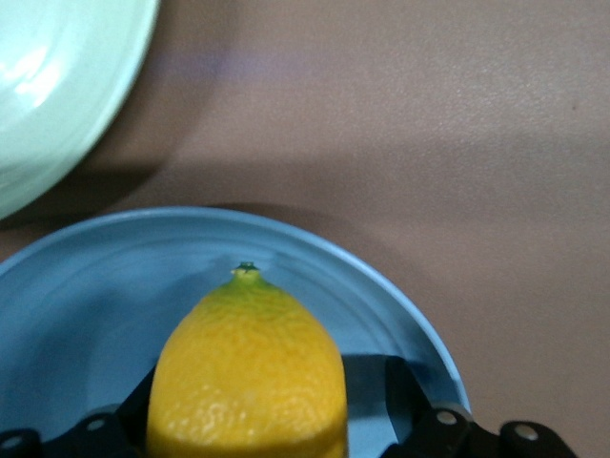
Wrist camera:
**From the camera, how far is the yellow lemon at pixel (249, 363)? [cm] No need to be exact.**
10 cm

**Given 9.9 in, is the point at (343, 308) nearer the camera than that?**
yes

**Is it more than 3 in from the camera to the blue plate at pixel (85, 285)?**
yes

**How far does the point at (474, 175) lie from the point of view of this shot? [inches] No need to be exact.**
5 in

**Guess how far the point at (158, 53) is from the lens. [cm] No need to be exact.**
13 cm

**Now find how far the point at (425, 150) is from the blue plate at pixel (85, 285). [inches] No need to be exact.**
5 in

